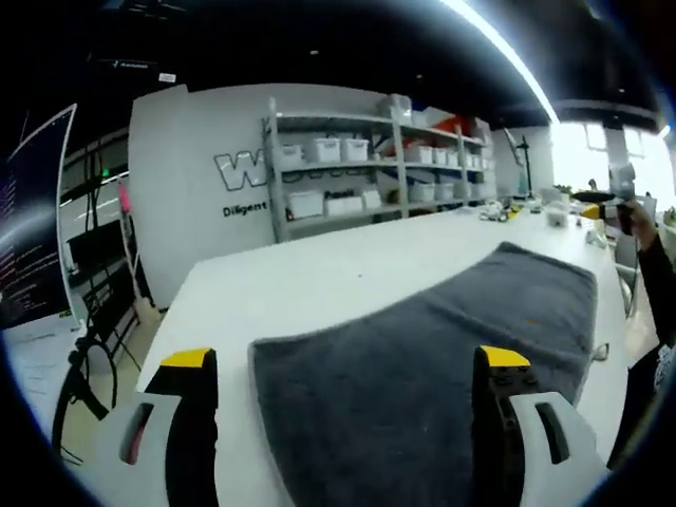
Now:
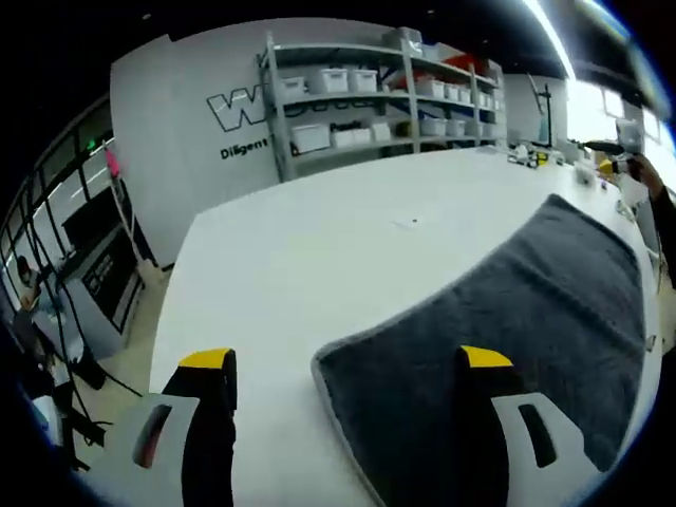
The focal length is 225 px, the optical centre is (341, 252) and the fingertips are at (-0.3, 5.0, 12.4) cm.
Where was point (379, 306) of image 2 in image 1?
[311, 327]
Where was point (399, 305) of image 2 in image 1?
[323, 325]
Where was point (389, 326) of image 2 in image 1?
[308, 336]
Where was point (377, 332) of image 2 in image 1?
[299, 338]
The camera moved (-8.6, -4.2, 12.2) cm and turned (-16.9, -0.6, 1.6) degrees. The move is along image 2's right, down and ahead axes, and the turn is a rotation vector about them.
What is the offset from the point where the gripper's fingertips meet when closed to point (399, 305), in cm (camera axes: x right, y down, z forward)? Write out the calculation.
Same point in image 1: (323, 325)
Lens distortion: small
With the camera's turn undone = (323, 325) rotated by (16.9, 0.6, -1.6) degrees = (327, 257)
Shift in x = 327 - 399 = -72 px
Pixels from centre = 327 - 341 = -14 px
Depth = (focal length · move right - pixels from centre · move ahead) / shift = (225 · (-8.6) - (-14) · 12.2) / (-72) = (-1935 - (-170.8)) / (-72) = -1764.2 / (-72) = 24.5 cm
Right of the camera ≈ 6.6 cm
Down from the camera ≈ 6.1 cm
Offset = (right, down, depth) - fingertips = (6.6, 6.1, 24.5) - (-0.3, 5.0, 12.4) = (6.9, 1.1, 12.1) cm
Would the fingertips close on that exact spot? no
